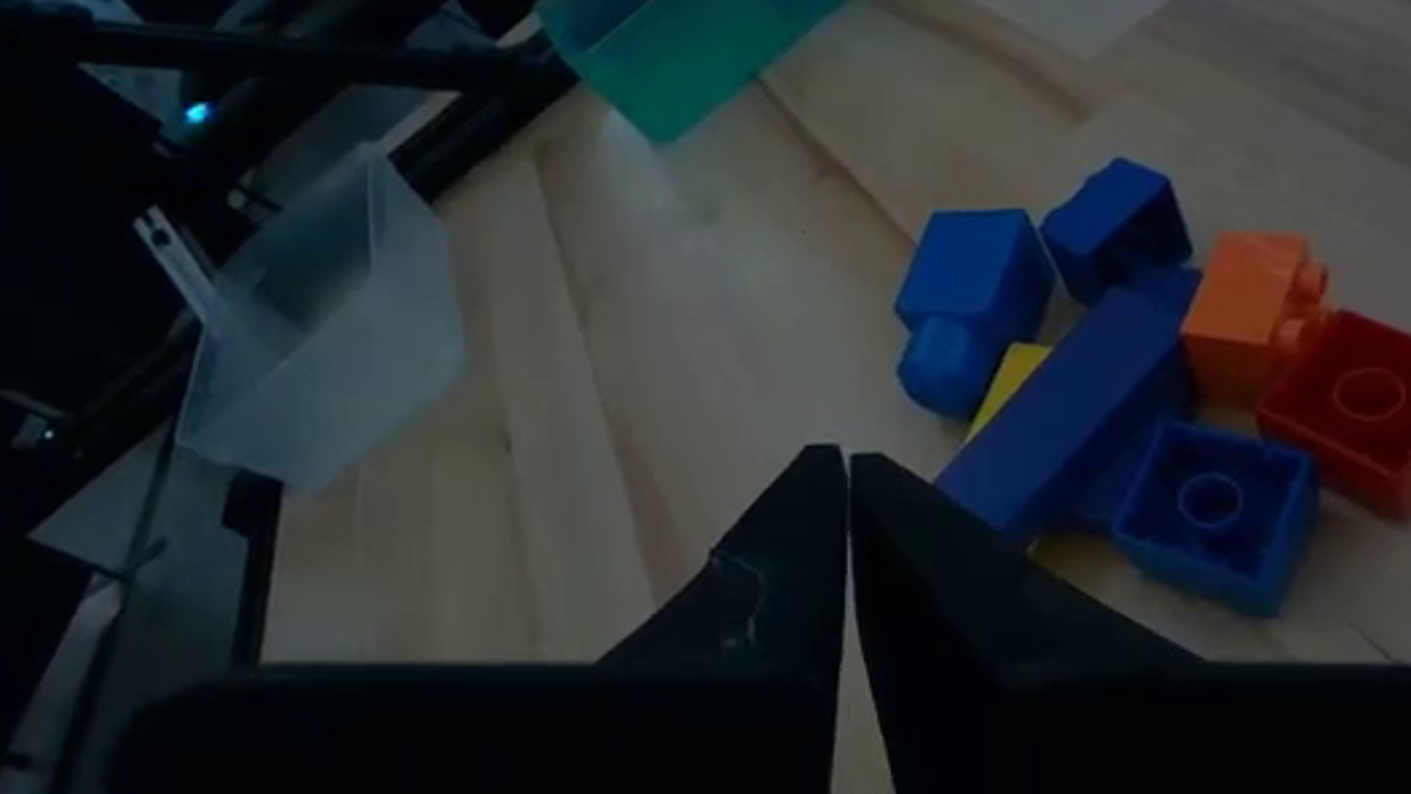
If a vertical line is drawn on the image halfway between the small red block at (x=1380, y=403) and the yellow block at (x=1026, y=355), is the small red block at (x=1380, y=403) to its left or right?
Right
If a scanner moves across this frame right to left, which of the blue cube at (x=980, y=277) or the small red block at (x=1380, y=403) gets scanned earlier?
The small red block
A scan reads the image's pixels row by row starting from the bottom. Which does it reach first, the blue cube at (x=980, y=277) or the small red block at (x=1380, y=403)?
The small red block
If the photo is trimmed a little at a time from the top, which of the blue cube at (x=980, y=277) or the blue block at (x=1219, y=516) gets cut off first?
The blue cube
